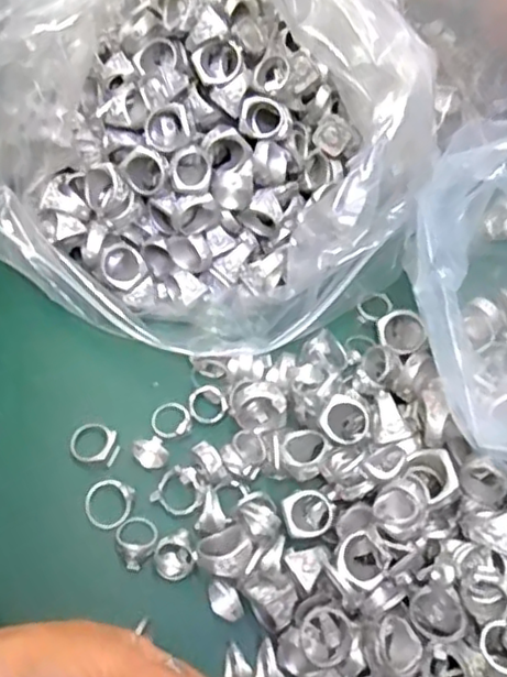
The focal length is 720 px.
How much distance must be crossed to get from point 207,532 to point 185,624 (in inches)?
1.72

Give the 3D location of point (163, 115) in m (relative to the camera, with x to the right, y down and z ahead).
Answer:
(-0.050, -0.125, 0.392)

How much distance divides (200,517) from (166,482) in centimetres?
2.5

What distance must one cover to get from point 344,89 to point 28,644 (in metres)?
0.37

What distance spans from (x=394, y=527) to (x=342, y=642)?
0.195 feet

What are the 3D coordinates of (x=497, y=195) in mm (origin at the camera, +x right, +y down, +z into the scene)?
(159, -94, 479)

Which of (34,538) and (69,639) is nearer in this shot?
(69,639)

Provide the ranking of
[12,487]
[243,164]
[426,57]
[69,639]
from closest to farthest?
[69,639] < [426,57] < [12,487] < [243,164]

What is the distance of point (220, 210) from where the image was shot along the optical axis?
41.1 centimetres

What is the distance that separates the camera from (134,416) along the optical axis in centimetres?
40.1

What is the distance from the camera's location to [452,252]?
0.34 metres

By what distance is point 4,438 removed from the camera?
0.38 m

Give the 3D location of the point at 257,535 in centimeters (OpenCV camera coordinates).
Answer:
(0.2, 9.8, 37.4)

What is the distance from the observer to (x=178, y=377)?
414 mm

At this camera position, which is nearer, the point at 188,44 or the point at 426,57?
the point at 426,57

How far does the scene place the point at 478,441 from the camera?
350 millimetres

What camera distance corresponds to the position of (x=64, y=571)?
0.37 m

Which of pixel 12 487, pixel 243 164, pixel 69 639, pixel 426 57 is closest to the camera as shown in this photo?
pixel 69 639

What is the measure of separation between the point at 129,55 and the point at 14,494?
24.9cm

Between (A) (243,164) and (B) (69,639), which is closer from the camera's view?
(B) (69,639)

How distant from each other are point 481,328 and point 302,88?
180 millimetres

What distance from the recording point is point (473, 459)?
1.135 ft

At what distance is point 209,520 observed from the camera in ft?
1.24
